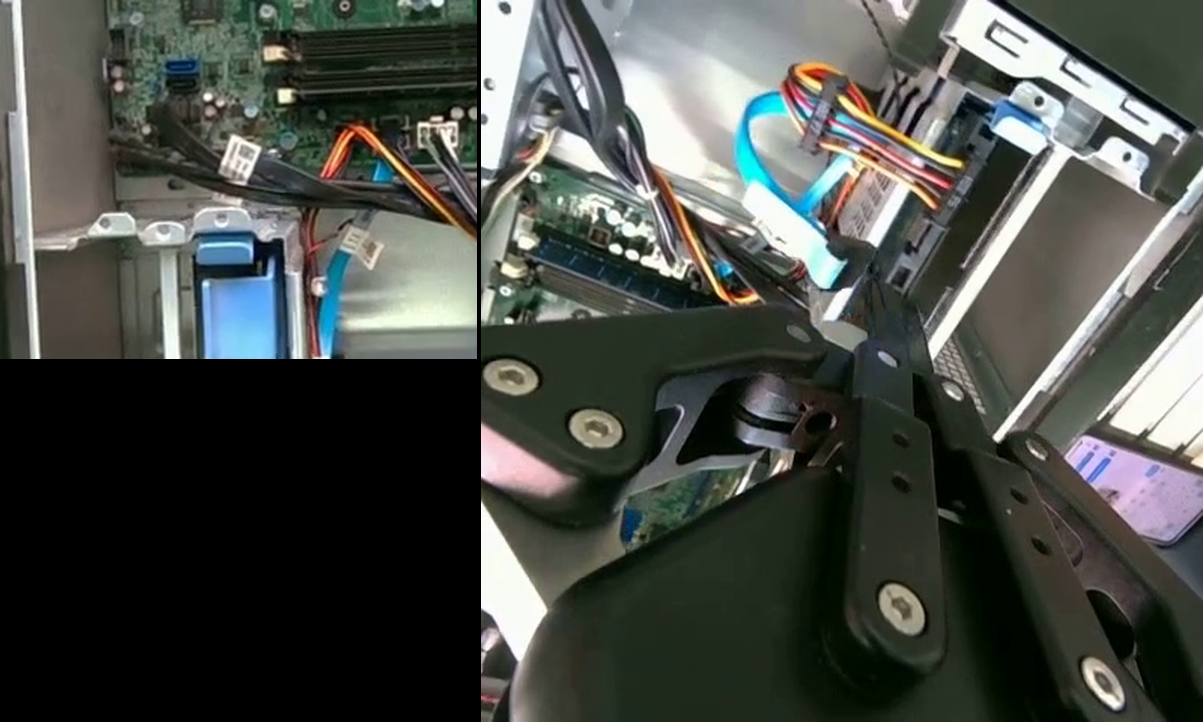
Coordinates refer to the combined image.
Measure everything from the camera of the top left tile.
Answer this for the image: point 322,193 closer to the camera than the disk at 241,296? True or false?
false
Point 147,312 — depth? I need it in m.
0.374
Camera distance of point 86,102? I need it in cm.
33.0
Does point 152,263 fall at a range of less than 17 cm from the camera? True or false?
false
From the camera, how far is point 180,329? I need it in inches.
8.6
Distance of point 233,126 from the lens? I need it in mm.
351
